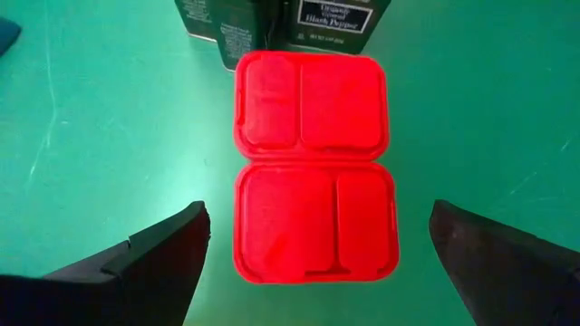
> What depth does the camera see the point at x=111, y=56 at? In inches, please.
about 8.0 inches
> Distance of the point at x=300, y=198 from the lens? In inches, please.
about 4.5 inches
> How far are the point at x=97, y=55 and the point at x=74, y=121 from each other? In inches, please.
about 1.9 inches
> From the camera, how far is the point at x=389, y=251? In inches, please.
about 4.5 inches
> Next, the distance between the point at x=322, y=268 and the point at x=389, y=251. In inches, please.
about 1.1 inches
> Is the camera closer to the point at x=97, y=55 than to the point at x=322, y=268?
nope
> What's the depth to the point at x=84, y=166? In inches, please.
about 7.5 inches
